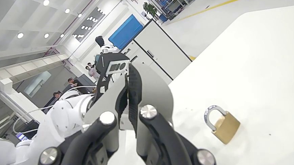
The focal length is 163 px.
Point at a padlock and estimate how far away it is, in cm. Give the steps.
Location: (225, 127)
Edges: (212, 131), (229, 112)
Apparent span = √((229 - 212)² + (131 - 112)²) = 25 px
Actual span ≈ 4.3 cm
Depth = focal length × actual span / apparent span = 163 × 4.3 / 25 = 28.0 cm
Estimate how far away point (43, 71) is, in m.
5.707
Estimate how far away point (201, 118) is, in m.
0.349
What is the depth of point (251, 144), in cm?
22.5
